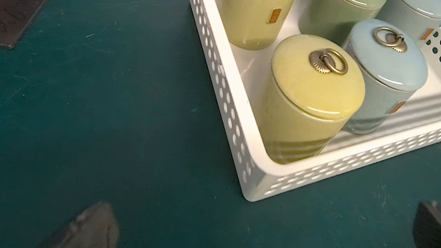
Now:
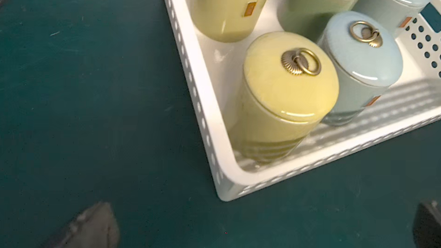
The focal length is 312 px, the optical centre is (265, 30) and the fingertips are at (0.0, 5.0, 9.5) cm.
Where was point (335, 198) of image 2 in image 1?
[360, 205]
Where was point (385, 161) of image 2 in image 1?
[410, 171]
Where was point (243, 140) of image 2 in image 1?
[268, 140]
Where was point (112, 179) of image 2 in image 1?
[139, 174]
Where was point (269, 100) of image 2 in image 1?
[297, 96]
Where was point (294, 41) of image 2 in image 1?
[320, 43]
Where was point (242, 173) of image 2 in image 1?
[273, 164]
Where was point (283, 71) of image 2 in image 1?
[311, 69]
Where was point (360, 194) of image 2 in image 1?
[386, 203]
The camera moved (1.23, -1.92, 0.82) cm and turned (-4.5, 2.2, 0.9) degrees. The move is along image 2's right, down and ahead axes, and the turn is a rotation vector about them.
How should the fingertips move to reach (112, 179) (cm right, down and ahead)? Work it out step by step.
In image 1: (139, 174)
Lens distortion: small
Corrected for the turn = (139, 174) rotated by (4.5, -2.2, -0.9) degrees = (131, 149)
Shift in y = 149 − 179 = -30 px
Pixels from centre = 149 − 30 = 119 px
Depth = (focal length × move down − pixels from centre × move ahead) ÷ shift = (312 × (-1.92) − 119 × 0.82) ÷ (-30) = (-599.04 − 97.58) ÷ (-30) = -696.62 ÷ (-30) = 23.2 cm
Right of the camera ≈ -11.4 cm
Down from the camera ≈ 10.3 cm
From the fingertips = (right, down, depth) − fingertips = (-11.4, 10.3, 23.2) − (0.0, 5.0, 9.5) = (-11.4, 5.3, 13.7) cm
Would the fingertips close on that exact spot? no
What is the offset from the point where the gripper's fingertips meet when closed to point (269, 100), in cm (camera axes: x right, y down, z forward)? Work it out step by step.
In image 1: (297, 96)
Lens distortion: small
Corrected for the turn = (297, 96) rotated by (4.5, -2.2, -0.9) degrees = (285, 70)
Shift in y = 70 − 100 = -30 px
Pixels from centre = 70 − 30 = 40 px
Depth = (focal length × move down − pixels from centre × move ahead) ÷ shift = (312 × (-1.92) − 40 × 0.82) ÷ (-30) = (-599.04 − 32.8) ÷ (-30) = -631.84 ÷ (-30) = 21.1 cm
Right of the camera ≈ 0.3 cm
Down from the camera ≈ 4.4 cm
From the fingertips = (right, down, depth) − fingertips = (0.3, 4.4, 21.1) − (0.0, 5.0, 9.5) = (0.3, -0.6, 11.6) cm
Would the fingertips close on that exact spot? no
